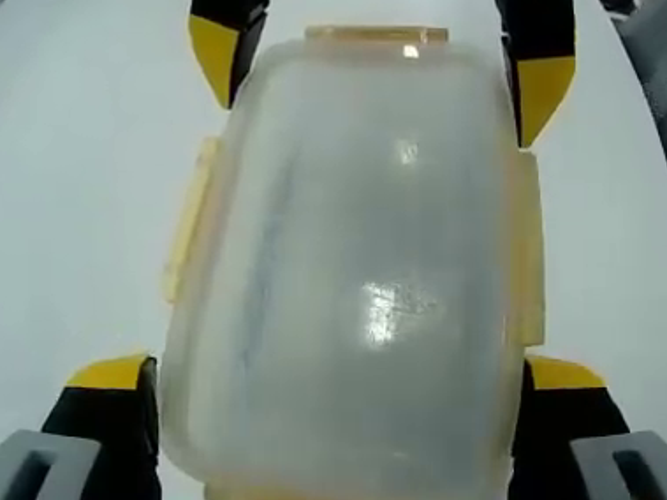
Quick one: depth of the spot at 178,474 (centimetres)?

16.3

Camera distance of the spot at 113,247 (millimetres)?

213

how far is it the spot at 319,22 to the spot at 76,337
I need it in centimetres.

28.5

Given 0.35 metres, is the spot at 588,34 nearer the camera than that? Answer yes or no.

Yes.

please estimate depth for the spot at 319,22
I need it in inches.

9.6

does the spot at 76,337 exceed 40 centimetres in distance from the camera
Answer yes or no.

No.

